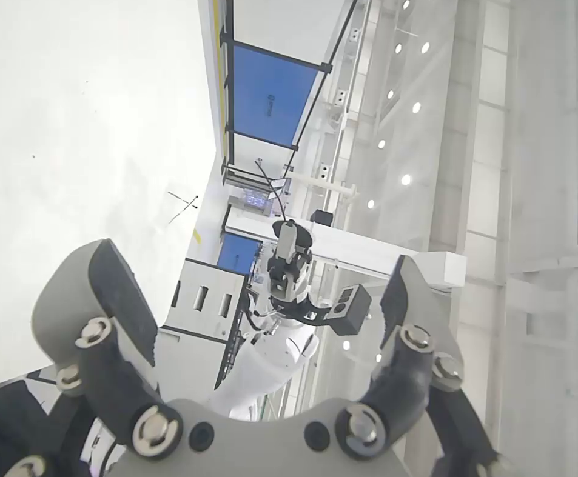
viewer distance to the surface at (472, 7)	12.0 feet
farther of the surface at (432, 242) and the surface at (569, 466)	The surface at (432, 242)
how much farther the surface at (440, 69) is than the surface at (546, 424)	4.6 feet
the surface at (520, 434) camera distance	8.2 feet
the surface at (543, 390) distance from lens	8.0 feet
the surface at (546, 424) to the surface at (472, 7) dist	14.9 feet
